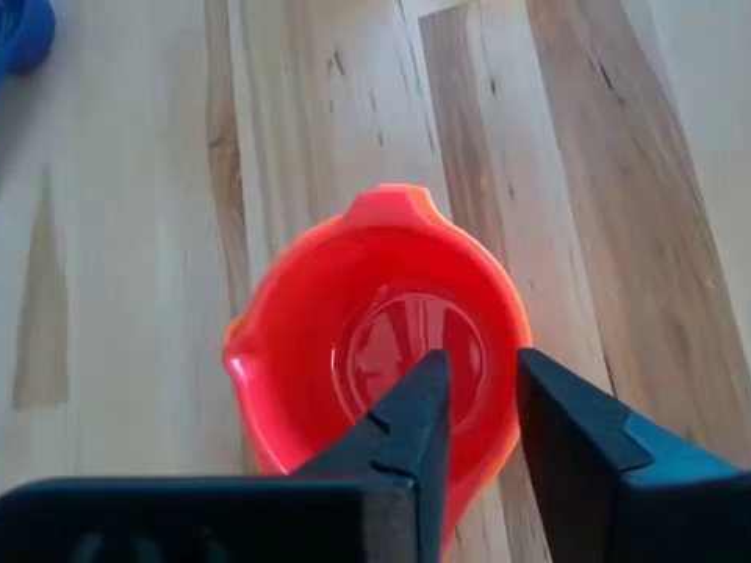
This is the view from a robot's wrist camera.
left/right distance from the fingertips to the red measuring cup at (376, 352)
(in cm) No need to be exact.
3 centimeters to the left, approximately.
what depth is the red measuring cup at (376, 352) at
(in cm) No need to be exact.
I'd say 18 centimeters.
